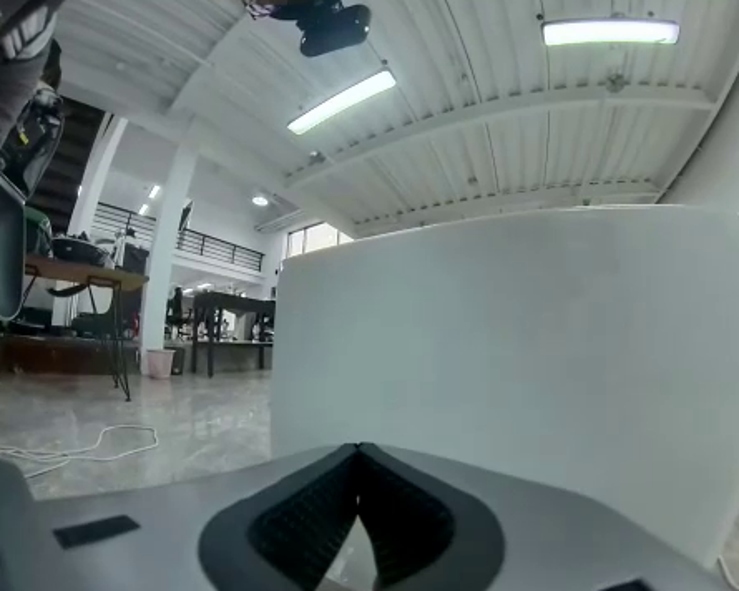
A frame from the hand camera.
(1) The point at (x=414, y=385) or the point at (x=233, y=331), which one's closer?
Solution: The point at (x=414, y=385).
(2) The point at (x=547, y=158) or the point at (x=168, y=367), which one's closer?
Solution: The point at (x=168, y=367).
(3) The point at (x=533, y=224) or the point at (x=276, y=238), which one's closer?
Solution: The point at (x=533, y=224).
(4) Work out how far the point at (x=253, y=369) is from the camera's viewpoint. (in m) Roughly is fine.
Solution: 3.2 m.
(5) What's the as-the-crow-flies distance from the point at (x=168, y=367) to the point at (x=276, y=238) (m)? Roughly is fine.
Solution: 5.3 m.
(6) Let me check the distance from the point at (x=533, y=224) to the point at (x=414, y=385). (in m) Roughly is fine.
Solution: 0.2 m.
